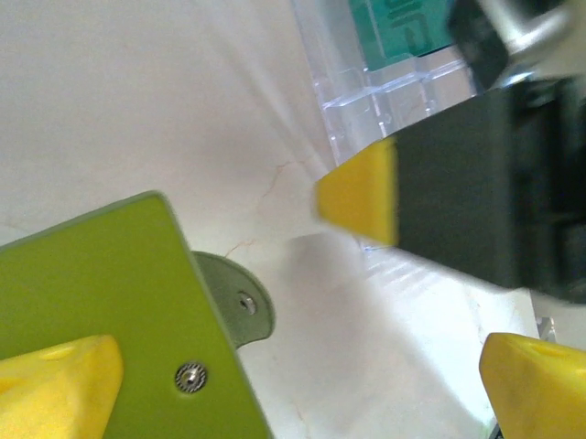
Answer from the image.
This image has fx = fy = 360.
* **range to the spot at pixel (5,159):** 0.113 m
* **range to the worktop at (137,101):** 0.146 m
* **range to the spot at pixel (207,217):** 0.161 m
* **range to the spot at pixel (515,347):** 0.079 m
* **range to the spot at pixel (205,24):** 0.176 m
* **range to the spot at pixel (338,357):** 0.207 m
